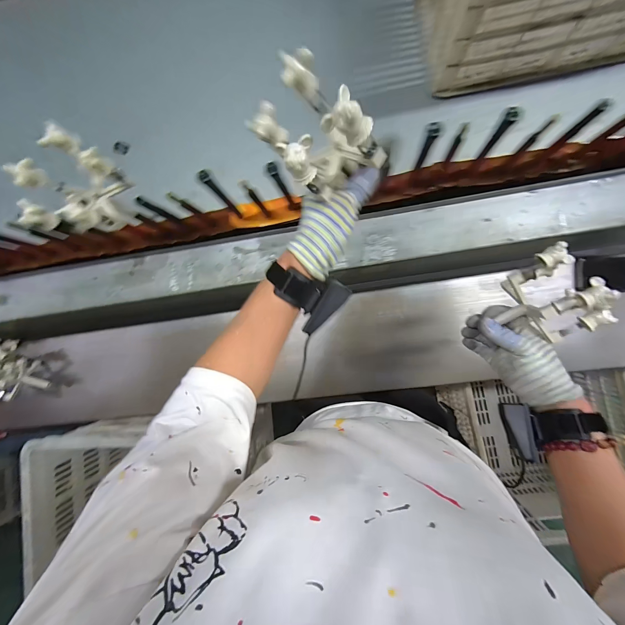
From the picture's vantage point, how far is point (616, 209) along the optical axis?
484mm

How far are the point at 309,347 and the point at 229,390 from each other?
42.0cm

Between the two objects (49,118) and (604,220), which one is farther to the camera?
(49,118)

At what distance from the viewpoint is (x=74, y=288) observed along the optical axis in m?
0.617

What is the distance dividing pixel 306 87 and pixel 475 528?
1.278 feet

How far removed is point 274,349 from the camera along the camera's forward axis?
33.8cm

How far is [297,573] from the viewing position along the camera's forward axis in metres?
0.167

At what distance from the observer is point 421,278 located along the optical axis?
66.3 cm

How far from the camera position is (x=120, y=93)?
1.043m

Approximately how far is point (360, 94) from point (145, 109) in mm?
1006

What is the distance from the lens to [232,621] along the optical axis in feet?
0.482

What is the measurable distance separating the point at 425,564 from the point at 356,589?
0.044m

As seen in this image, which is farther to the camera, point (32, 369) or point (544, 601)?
point (32, 369)

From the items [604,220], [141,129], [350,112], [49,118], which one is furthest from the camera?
[141,129]

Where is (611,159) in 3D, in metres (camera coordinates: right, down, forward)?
(0.486, -0.248, 0.463)

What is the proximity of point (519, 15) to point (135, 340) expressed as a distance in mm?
1208

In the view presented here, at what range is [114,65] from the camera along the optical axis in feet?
3.222

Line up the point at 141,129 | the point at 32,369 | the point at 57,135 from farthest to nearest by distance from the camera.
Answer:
the point at 141,129, the point at 32,369, the point at 57,135

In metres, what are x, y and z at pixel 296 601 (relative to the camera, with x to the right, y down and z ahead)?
(-0.009, 0.158, 0.155)

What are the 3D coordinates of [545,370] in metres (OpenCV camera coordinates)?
(0.296, 0.073, 0.361)

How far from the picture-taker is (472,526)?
193 mm

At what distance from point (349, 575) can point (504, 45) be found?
679mm

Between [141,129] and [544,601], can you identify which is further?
[141,129]
